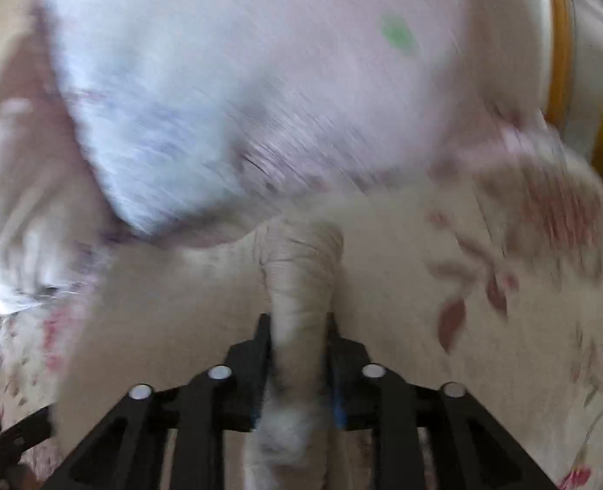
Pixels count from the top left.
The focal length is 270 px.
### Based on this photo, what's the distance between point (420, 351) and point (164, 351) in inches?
7 inches

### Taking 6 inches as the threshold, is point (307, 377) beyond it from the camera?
No

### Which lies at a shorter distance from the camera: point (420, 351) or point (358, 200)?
Point (420, 351)

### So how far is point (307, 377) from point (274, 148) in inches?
6 inches

